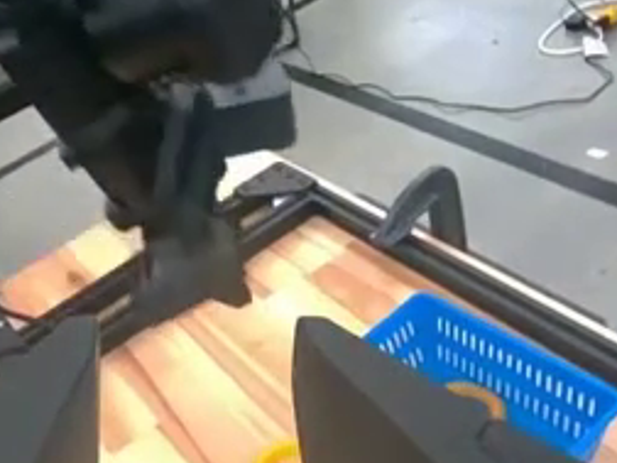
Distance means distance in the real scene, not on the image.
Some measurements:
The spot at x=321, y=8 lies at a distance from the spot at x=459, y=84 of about 2.9 feet.
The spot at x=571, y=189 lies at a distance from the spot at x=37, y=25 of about 6.2 feet.
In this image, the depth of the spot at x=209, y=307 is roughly 2.4 feet.
